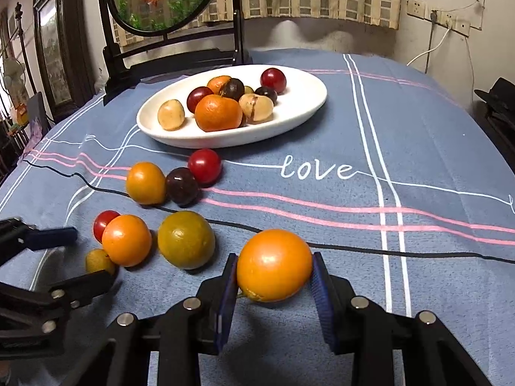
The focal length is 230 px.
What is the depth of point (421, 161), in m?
0.200
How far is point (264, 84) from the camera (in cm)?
30.7
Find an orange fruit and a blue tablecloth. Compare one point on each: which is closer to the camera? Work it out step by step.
Orange fruit: at (274, 263), depth ≈ 10.1 cm
Blue tablecloth: at (449, 136), depth ≈ 23.1 cm
Compare the depths: 10.1 < 23.1
Closer: orange fruit
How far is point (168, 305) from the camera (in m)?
0.128
